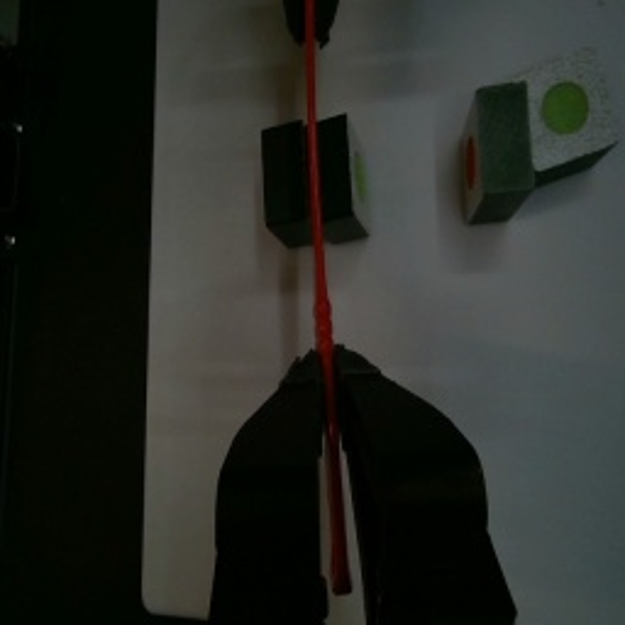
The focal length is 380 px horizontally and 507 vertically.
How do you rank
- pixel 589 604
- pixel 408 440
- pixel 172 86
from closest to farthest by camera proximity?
pixel 408 440, pixel 589 604, pixel 172 86

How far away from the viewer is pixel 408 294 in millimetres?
188

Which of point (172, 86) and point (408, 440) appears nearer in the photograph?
point (408, 440)

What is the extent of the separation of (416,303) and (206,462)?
0.124 m

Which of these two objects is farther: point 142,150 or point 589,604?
point 142,150

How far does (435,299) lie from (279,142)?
0.092 m

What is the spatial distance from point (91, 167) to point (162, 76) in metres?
0.058

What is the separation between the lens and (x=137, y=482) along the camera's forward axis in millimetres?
206

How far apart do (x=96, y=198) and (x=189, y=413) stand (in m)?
0.109

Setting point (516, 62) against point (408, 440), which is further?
point (516, 62)

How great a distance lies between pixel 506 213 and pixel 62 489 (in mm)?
257

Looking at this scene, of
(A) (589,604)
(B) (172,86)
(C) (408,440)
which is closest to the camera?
(C) (408,440)

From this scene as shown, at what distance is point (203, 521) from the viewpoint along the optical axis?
19.8cm

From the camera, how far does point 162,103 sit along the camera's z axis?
21.6 cm

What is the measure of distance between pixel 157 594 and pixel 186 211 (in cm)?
15.5

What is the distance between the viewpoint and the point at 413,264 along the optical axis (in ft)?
0.618

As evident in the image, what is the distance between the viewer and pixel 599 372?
6.76 inches

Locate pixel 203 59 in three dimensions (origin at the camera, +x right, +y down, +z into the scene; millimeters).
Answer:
(-63, -107, 214)

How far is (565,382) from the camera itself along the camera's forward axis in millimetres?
174

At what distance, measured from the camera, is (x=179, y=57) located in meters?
0.216

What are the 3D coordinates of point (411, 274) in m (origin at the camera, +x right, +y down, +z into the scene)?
(0.048, -0.014, 0.188)

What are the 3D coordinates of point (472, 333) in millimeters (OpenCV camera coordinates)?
(75, 7, 182)

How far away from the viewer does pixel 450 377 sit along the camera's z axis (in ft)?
0.599
